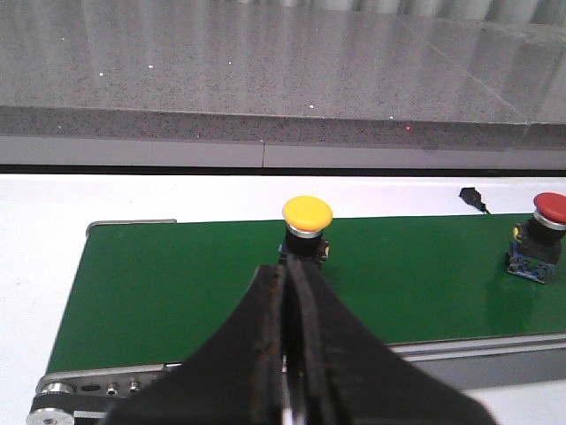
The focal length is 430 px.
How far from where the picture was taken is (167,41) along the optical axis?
2.552 feet

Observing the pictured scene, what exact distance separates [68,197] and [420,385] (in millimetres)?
555

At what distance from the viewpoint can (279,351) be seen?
81mm

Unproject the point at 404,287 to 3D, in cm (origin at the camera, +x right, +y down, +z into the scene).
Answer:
(10.3, 8.0, 37.0)

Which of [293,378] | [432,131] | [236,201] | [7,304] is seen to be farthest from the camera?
[432,131]

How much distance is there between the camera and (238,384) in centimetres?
6.2

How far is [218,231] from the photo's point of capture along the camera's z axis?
0.41 metres

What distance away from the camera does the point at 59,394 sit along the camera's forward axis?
0.887 ft

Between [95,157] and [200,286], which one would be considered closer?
[200,286]

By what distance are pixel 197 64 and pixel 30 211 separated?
0.33 meters

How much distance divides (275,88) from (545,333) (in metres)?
0.45

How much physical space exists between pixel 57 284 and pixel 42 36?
505 millimetres

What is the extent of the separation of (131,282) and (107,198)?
227 mm

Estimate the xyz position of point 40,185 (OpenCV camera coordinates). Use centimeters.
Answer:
(-30.8, -0.9, 55.3)

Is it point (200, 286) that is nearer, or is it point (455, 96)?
point (200, 286)

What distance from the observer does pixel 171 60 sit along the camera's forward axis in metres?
0.70

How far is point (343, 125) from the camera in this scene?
58.0 cm

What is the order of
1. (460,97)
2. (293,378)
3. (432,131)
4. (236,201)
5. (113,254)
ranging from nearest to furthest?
(293,378), (113,254), (236,201), (432,131), (460,97)

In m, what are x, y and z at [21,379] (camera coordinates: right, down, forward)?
(-0.208, 0.148, 0.347)

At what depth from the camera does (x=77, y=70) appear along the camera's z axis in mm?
626

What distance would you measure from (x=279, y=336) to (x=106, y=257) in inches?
12.67

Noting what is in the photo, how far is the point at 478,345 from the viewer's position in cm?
33.4

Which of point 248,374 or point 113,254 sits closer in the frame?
point 248,374
